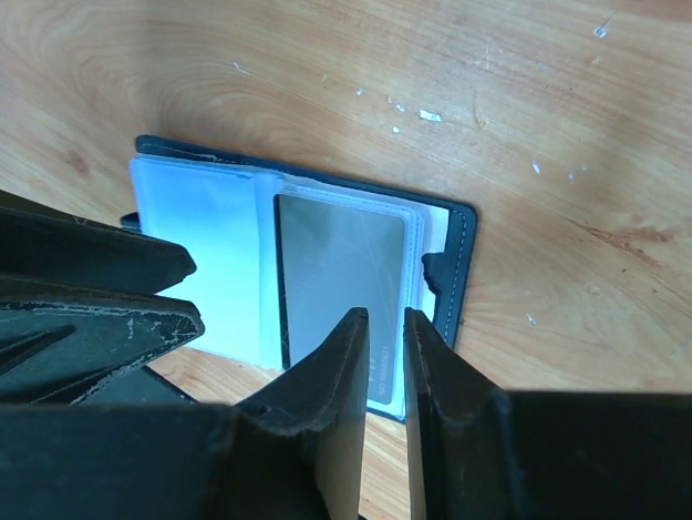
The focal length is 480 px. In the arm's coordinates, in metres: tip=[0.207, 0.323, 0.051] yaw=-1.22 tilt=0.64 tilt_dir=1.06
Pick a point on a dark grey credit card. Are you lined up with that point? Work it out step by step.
Dark grey credit card: at (342, 243)
Where the gripper would land, going straight down: (410, 278)
Offset right in the image ≈ -0.027 m
Offset up in the image ≈ 0.011 m
Image right, in the arm's axes = (cos(yaw), sin(yaw)) = (cos(-1.22), sin(-1.22)) = (0.344, -0.939)
Image up, in the arm's axes = (-sin(yaw), cos(yaw)) = (0.939, 0.344)
Move = offset right × image right + offset up × image up = -0.027 × (0.344, -0.939) + 0.011 × (0.939, 0.344) = (0.001, 0.029) m
Target = tip + move = (0.207, 0.323) + (0.001, 0.029) = (0.208, 0.352) m
Distance to move = √(0.001² + 0.029²) = 0.029 m
Lined up (within 0.02 m)? 0.029 ≥ 0.02, so no
